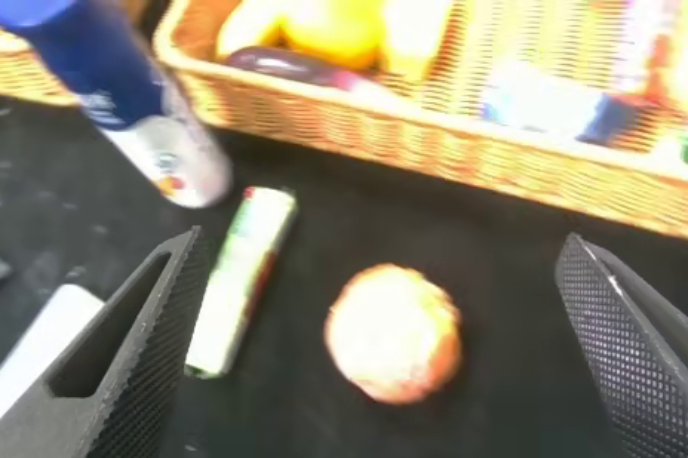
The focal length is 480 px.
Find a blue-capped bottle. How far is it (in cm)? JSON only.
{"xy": [80, 36], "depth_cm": 20.6}
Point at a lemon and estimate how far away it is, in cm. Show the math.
Pixel: (331, 27)
Endpoints: (285, 34), (381, 34)
Size in the image = 381 - 285 = 96 px
Real size ≈ 6.8 cm
Distance from the camera = focal length * real size / size in the image = 480 * 6.8 / 96 = 34.0 cm
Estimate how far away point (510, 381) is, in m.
0.290
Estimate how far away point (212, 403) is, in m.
0.307
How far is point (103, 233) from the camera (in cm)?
35.7
